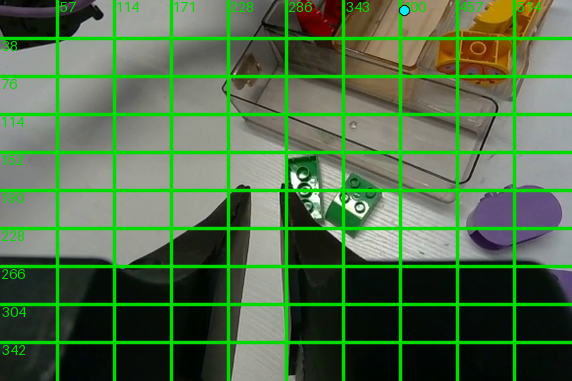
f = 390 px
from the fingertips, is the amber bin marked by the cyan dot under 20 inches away Yes.
